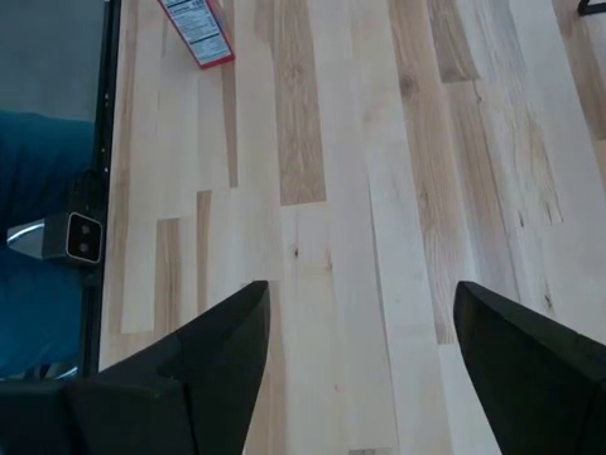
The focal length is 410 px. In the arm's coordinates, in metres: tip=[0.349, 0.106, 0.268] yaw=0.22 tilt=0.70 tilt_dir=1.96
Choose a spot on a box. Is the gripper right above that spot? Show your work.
Box: at (208, 48)
Spot straight below the gripper: (381, 348)
Gap right in the image ≈ -0.170 m
Gap up in the image ≈ 0.308 m
Image right, in the arm's axes = (cos(yaw), sin(yaw)) = (cos(0.22), sin(0.22)) = (0.976, 0.218)
Image up, in the arm's axes = (-sin(yaw), cos(yaw)) = (-0.218, 0.976)
Move = gap right × image right + gap up × image up = -0.170 × (0.976, 0.218) + 0.308 × (-0.218, 0.976) = (-0.233, 0.264) m
New position = tip + move = (0.349, 0.106) + (-0.233, 0.264) = (0.116, 0.370) m
Distance to move = √((-0.233)² + 0.264²) = 0.352 m
Lined up (within 0.02 m)? 0.352 ≥ 0.02, so no
